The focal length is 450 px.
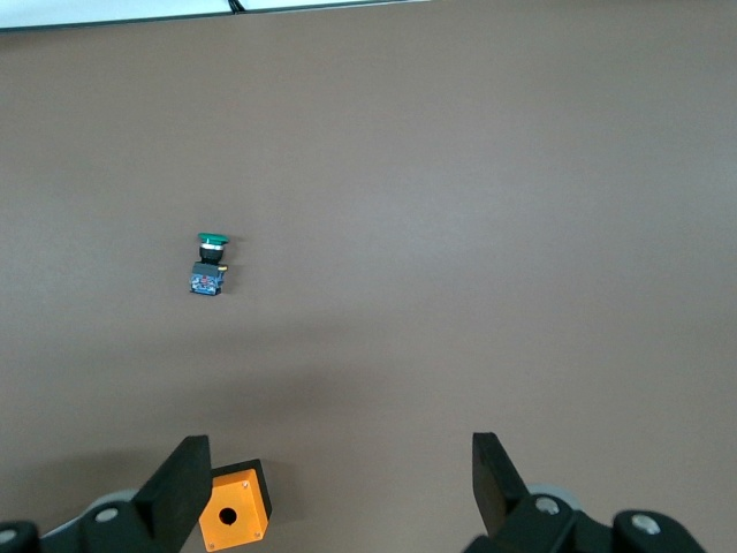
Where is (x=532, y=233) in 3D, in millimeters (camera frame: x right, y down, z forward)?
(220, -62, 607)

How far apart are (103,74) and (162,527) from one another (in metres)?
0.653

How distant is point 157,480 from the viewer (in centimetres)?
12.0

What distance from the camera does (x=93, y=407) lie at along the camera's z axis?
60.8 cm

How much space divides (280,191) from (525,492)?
53.8 cm

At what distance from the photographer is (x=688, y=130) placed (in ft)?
1.979

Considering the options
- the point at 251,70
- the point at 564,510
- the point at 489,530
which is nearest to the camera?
the point at 564,510

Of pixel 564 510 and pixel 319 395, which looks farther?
pixel 319 395

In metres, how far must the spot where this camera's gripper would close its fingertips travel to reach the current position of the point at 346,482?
0.510

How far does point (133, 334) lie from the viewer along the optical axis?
604 mm

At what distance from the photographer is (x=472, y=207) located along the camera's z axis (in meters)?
0.604

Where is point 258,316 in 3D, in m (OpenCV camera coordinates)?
(-0.153, 0.052, 0.607)

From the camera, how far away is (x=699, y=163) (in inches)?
23.85

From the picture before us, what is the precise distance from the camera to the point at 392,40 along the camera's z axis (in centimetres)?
59.1

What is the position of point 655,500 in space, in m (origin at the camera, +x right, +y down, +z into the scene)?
(0.405, 0.317, 0.629)

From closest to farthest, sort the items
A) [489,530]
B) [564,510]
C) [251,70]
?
[564,510]
[489,530]
[251,70]

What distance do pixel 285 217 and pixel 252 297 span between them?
0.386 ft

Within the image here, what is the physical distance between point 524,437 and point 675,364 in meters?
0.235

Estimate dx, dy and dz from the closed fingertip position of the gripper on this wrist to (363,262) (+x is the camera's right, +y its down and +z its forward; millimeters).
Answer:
(0, -82, 442)

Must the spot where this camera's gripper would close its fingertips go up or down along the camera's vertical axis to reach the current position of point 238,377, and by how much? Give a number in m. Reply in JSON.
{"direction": "down", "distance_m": 0.076}

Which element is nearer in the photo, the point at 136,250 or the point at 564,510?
the point at 564,510

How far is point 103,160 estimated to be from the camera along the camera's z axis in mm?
592

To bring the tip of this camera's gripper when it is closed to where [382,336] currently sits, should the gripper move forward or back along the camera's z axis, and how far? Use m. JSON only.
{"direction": "forward", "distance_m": 0.448}

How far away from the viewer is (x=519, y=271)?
2.001 feet

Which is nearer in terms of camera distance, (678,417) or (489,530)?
(489,530)

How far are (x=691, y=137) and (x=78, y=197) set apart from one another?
0.836 metres

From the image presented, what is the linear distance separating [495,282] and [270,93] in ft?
1.301
